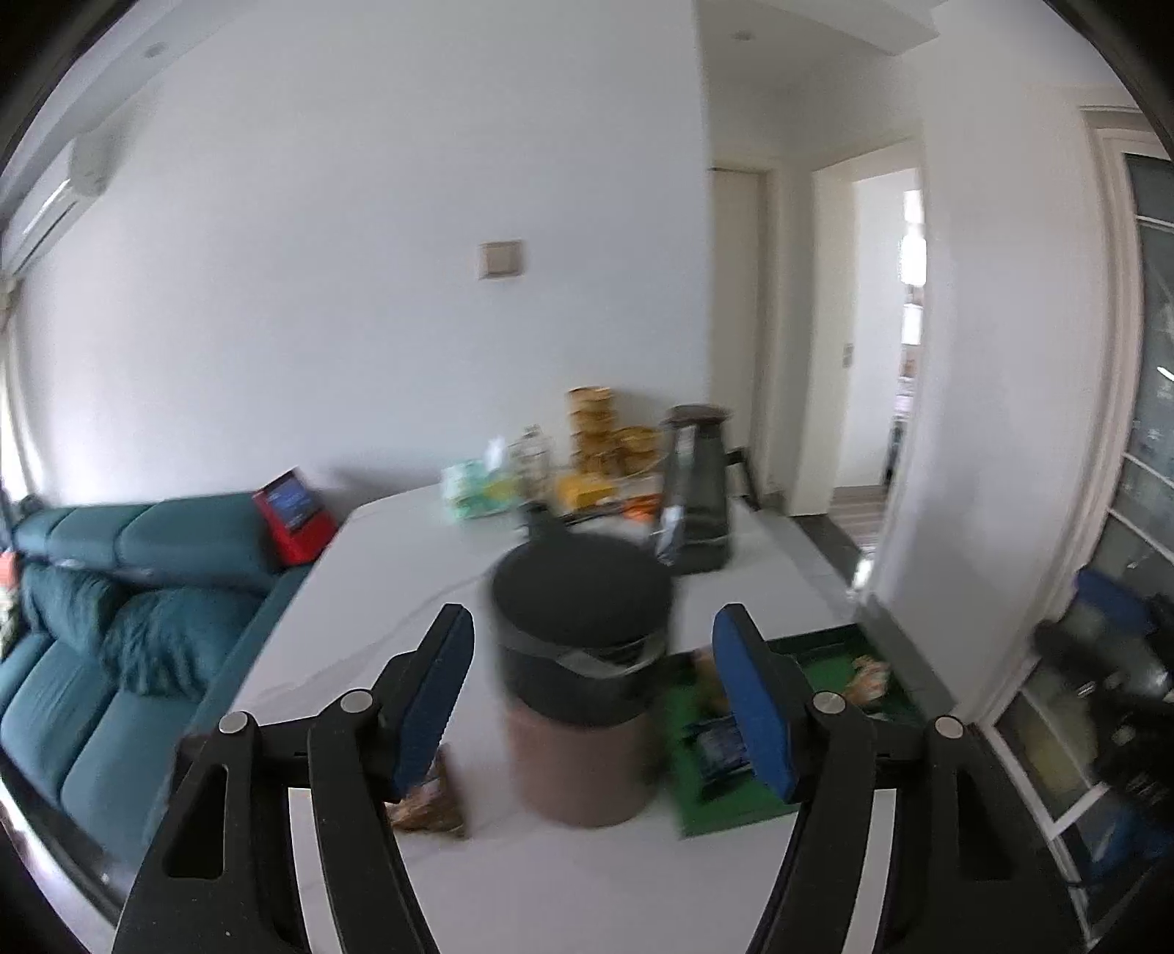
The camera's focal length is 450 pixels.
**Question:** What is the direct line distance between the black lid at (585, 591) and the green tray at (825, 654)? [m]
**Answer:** 0.396 m

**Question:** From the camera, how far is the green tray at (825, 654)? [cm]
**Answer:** 48.0 cm

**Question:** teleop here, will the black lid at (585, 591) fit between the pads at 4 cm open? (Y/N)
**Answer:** N

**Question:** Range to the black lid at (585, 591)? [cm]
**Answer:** 25.9 cm

